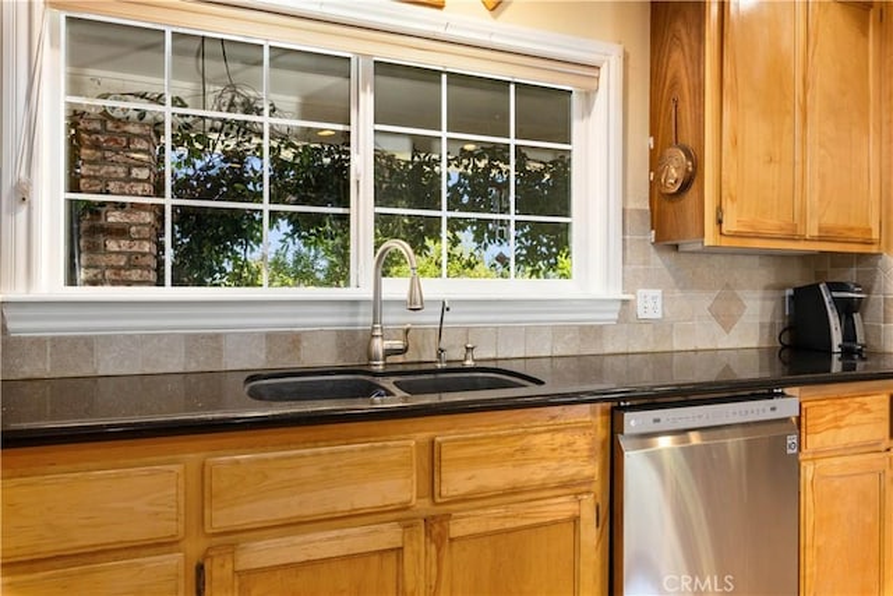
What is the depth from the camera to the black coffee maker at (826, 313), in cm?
243.4
